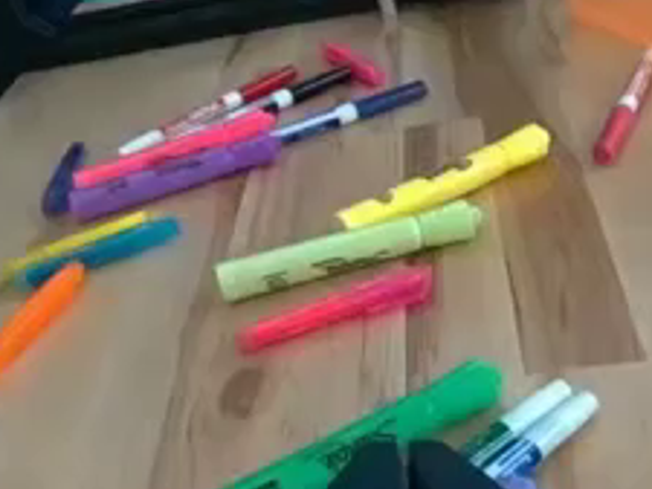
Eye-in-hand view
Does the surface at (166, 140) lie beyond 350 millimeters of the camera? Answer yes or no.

Yes

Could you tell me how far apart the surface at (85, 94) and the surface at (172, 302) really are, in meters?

It comes to 0.325 meters.

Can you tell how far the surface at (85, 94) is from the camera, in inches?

Depth: 27.8 inches.

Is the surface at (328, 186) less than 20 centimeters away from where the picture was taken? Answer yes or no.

No

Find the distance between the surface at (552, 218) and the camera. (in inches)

16.9 inches, roughly.

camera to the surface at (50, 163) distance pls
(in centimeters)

Close to 60.8 centimeters.

